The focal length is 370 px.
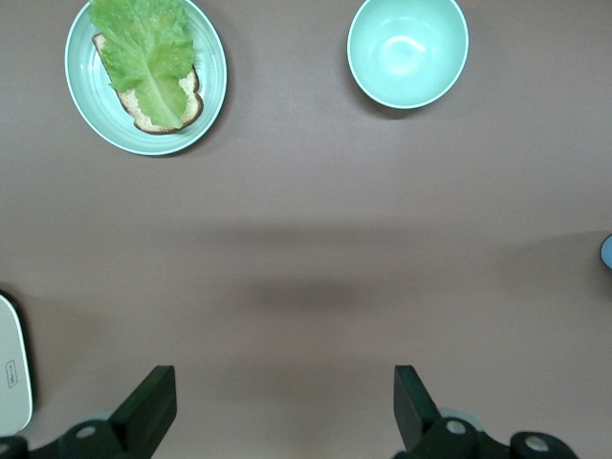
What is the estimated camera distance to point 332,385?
0.558 metres

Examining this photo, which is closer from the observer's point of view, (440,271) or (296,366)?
(440,271)

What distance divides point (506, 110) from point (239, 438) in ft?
2.010

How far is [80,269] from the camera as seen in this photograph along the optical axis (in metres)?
0.528

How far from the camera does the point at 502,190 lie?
19.43 inches

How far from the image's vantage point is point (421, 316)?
20.97 inches

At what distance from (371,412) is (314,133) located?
423mm

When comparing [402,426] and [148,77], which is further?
[148,77]

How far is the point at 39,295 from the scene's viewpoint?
0.537m

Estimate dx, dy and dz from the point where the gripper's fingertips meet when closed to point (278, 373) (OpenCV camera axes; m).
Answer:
(-0.035, 0.148, 0.391)

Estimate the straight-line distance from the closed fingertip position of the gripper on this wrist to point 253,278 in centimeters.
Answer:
36.8

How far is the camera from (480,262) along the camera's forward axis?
51.4 cm

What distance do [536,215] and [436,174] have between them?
0.150 m

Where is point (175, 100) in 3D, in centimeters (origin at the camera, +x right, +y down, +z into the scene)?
(-16.1, -16.0, 44.3)

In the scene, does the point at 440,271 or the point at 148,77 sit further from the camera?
the point at 440,271

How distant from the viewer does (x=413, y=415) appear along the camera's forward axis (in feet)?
0.392

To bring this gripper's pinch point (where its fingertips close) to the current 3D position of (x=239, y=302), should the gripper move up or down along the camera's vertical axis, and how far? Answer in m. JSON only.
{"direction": "down", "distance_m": 0.037}

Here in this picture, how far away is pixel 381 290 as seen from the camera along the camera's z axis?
1.723 feet

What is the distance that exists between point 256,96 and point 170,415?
1.354 feet

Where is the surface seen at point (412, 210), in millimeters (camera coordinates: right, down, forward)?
(140, -31, 501)

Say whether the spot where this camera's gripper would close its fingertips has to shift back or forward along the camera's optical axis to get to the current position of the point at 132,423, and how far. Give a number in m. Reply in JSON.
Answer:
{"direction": "back", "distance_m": 0.049}

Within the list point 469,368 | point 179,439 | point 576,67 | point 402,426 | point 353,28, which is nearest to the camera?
point 402,426

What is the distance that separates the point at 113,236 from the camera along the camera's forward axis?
1.696ft

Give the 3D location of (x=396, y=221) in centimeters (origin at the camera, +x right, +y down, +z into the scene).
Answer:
(11.9, -1.7, 50.5)

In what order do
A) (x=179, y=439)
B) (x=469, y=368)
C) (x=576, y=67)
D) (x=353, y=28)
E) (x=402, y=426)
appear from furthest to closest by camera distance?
(x=179, y=439) → (x=469, y=368) → (x=576, y=67) → (x=353, y=28) → (x=402, y=426)

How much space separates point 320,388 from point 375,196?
11.79 inches

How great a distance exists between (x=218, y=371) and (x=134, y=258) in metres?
0.208
